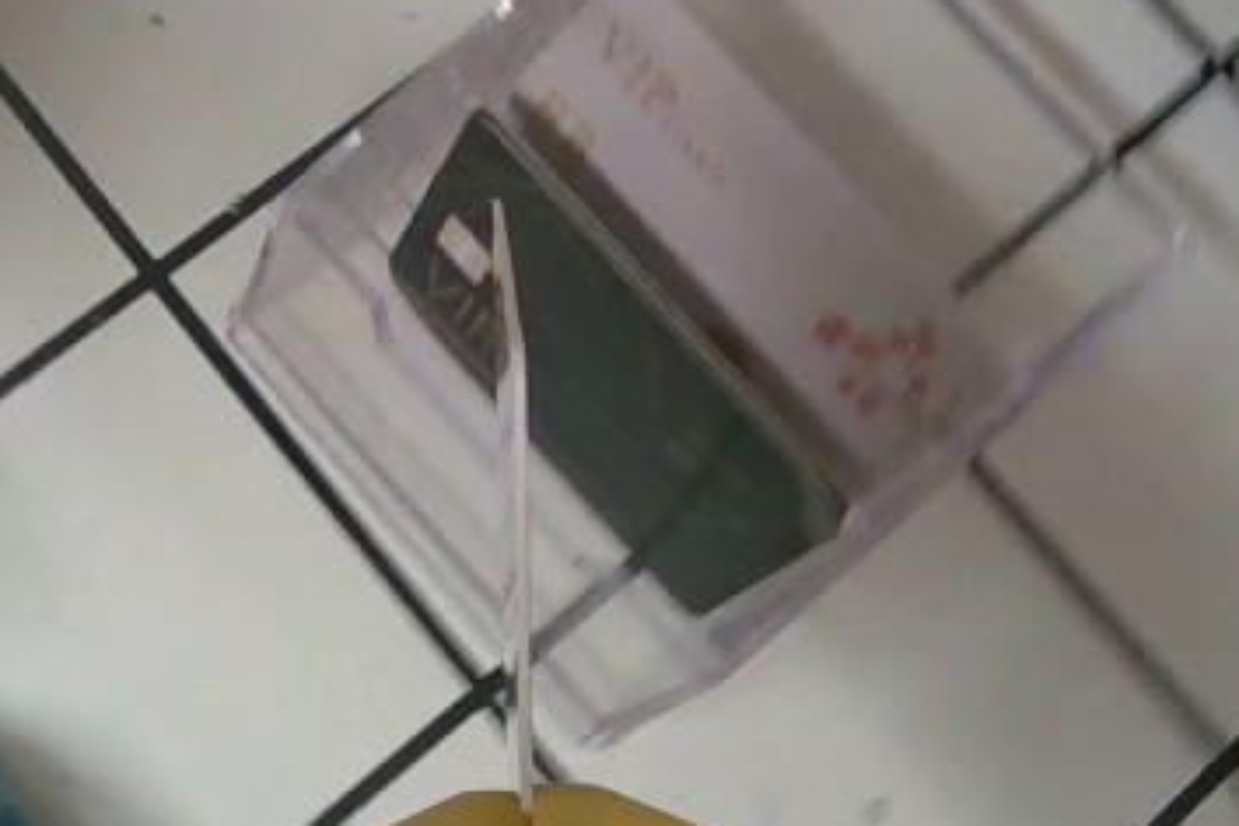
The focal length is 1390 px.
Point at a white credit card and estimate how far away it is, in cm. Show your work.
Pixel: (691, 166)
Edges: (567, 25), (937, 432)
Apparent size = √((937 - 567)² + (432 - 25)²) = 550 px
Actual size ≈ 8.9 cm
Distance from the camera = focal length · actual size / apparent size = 1390 · 8.9 / 550 = 22.5 cm
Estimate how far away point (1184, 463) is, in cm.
27.0
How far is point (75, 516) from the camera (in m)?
0.25
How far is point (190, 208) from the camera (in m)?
0.27
